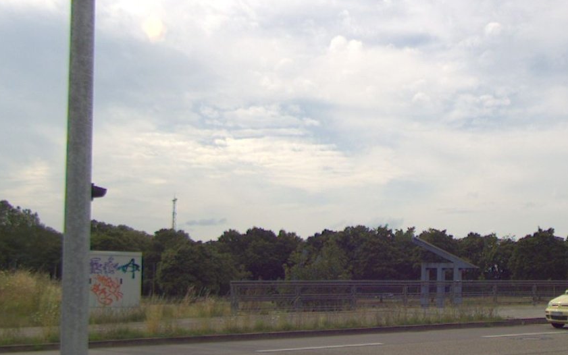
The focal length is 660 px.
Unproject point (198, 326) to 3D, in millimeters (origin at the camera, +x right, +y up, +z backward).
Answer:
(-2106, -3632, -16899)

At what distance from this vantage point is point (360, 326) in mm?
18246

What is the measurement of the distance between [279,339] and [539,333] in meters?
6.22

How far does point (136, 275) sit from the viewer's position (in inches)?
867

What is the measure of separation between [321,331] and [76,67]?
14052 mm

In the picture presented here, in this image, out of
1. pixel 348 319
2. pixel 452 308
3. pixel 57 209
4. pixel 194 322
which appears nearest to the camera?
pixel 57 209

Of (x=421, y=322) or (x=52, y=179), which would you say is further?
(x=421, y=322)

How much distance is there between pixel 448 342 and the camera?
13.2 meters

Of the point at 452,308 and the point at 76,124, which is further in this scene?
the point at 452,308

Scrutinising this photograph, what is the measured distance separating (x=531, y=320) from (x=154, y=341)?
1132cm

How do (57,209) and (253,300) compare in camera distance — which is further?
(253,300)

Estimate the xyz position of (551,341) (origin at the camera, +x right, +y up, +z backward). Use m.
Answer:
(5.42, -3.17, -12.66)

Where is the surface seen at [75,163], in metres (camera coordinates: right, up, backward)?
(-1.35, 0.07, -4.65)

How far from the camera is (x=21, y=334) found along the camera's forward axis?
50.5ft

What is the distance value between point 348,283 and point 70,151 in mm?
19388

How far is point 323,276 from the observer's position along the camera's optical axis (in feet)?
75.4

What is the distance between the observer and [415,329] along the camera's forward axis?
671 inches

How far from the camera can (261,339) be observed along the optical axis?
50.4 ft

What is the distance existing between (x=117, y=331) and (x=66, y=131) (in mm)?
12222

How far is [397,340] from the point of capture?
14.0 meters

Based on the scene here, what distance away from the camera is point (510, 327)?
1677 centimetres

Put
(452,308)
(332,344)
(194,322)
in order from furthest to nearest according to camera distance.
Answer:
1. (452,308)
2. (194,322)
3. (332,344)

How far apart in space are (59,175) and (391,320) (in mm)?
15260
